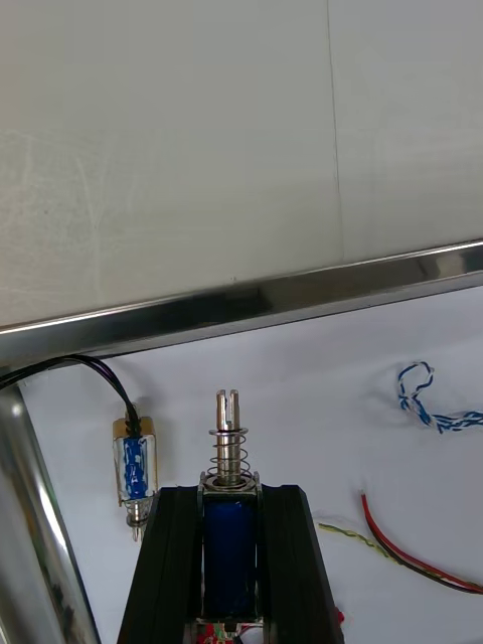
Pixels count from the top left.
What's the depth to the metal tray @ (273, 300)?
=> 0.128 meters
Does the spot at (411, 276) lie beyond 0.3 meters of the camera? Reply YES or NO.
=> NO
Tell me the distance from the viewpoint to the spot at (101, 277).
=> 0.148 meters
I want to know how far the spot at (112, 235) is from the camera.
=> 0.146 meters
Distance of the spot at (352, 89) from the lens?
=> 0.147 meters
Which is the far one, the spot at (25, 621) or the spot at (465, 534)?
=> the spot at (465, 534)
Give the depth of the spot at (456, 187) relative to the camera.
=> 0.160 meters
